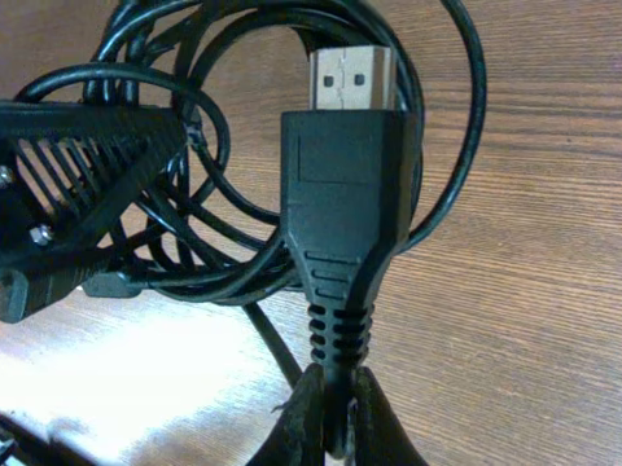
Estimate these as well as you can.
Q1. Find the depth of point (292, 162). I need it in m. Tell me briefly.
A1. The camera sees point (292, 162) at a depth of 0.087 metres.

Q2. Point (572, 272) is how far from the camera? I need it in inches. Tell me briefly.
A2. The distance between the lens and point (572, 272) is 8.2 inches.

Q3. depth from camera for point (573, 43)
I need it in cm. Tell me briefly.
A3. The range from the camera to point (573, 43) is 21.2 centimetres.

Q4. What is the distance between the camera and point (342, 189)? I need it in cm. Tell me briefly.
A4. Point (342, 189) lies at roughly 8.3 centimetres from the camera.

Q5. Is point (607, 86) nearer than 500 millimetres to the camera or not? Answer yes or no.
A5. yes

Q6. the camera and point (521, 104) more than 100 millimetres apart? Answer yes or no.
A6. yes

